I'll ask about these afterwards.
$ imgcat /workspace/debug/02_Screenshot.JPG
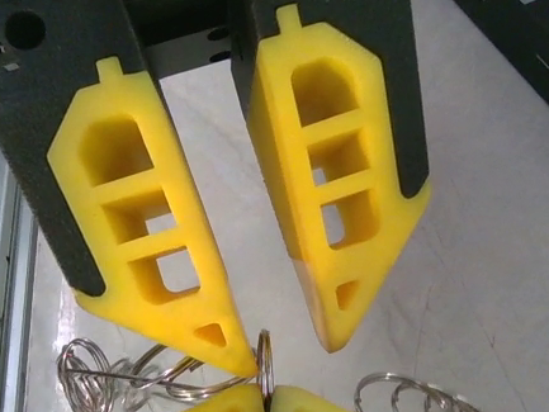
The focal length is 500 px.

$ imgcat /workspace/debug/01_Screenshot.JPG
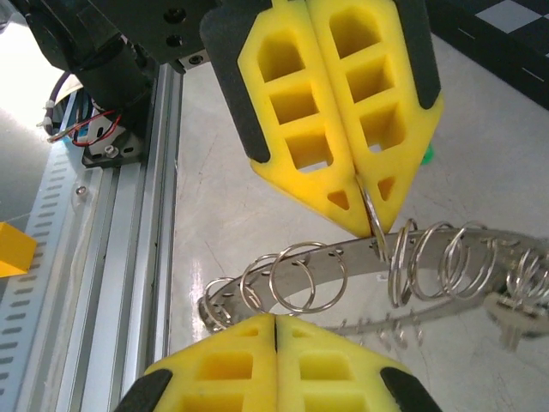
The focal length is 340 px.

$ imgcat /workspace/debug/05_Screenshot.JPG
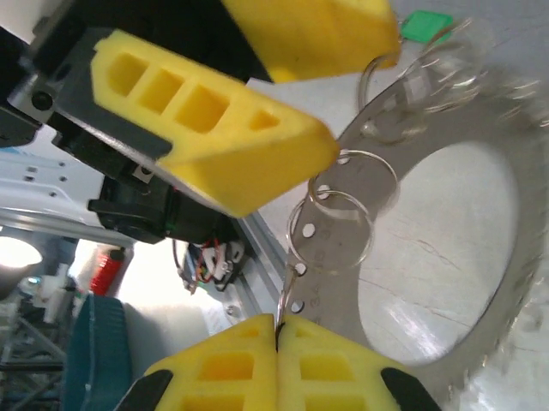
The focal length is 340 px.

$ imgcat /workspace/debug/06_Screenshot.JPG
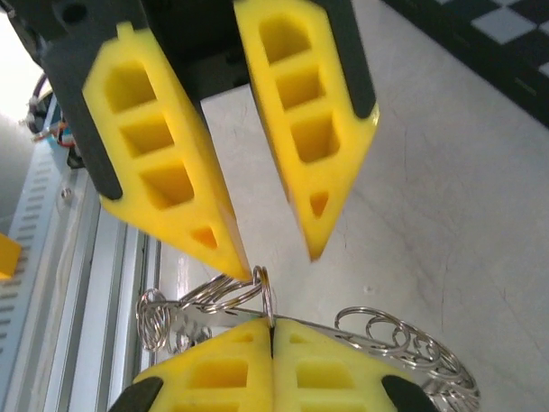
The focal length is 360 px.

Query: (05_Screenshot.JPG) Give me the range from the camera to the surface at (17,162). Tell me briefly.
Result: The depth is 0.336 m.
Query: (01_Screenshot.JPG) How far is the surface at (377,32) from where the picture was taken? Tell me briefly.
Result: It's roughly 0.080 m from the lens.
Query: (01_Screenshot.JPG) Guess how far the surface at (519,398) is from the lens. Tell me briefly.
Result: Approximately 0.199 m.
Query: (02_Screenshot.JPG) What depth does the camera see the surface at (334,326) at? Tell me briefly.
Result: The depth is 0.098 m.
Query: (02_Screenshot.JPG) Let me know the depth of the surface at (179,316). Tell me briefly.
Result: About 0.090 m from the camera.
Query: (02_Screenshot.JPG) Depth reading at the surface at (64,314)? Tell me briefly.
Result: It's about 0.272 m away.
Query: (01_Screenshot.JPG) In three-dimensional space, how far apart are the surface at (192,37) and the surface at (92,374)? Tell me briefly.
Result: roughly 0.246 m
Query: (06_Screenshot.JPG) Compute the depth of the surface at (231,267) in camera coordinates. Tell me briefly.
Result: Looks like 0.086 m.
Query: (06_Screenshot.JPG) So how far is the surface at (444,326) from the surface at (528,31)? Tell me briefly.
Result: About 0.278 m, straight-line.
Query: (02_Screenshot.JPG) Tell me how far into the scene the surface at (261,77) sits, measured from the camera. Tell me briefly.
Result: Roughly 0.087 m.
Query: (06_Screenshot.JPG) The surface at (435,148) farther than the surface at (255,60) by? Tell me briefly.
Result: Roughly 0.242 m.
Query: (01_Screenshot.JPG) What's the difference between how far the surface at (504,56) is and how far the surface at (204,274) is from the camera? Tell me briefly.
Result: Roughly 0.042 m.
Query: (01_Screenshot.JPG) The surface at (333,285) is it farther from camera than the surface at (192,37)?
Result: Yes
